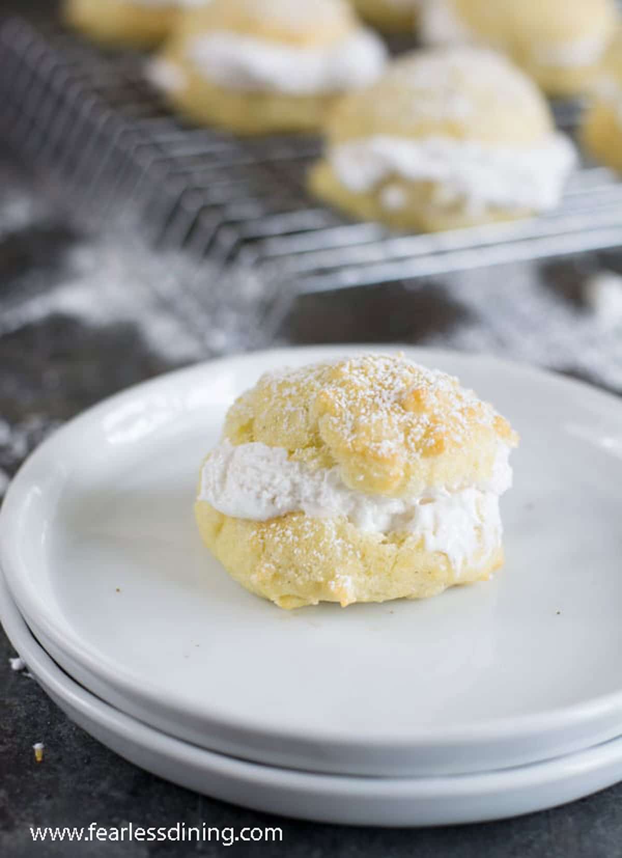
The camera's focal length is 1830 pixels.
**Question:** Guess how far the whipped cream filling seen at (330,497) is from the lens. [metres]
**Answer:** 0.411 m.

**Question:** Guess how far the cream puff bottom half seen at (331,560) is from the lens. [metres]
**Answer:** 0.408 m.

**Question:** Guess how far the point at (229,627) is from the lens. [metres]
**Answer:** 0.404 m.

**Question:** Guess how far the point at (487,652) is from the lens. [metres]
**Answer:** 0.397 m.

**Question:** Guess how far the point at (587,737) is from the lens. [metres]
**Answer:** 0.369 m.

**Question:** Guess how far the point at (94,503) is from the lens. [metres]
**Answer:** 0.450 m.

